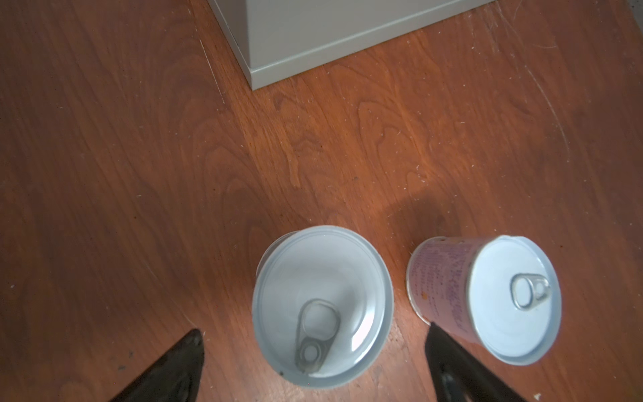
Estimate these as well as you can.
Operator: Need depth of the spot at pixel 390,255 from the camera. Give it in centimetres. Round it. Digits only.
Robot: 20
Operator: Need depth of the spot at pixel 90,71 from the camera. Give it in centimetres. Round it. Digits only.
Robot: 16
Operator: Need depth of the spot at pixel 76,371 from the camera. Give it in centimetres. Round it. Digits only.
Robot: 14
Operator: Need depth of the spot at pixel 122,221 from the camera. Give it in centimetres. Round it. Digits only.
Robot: 15
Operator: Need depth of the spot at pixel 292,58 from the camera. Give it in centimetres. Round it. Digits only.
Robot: 18
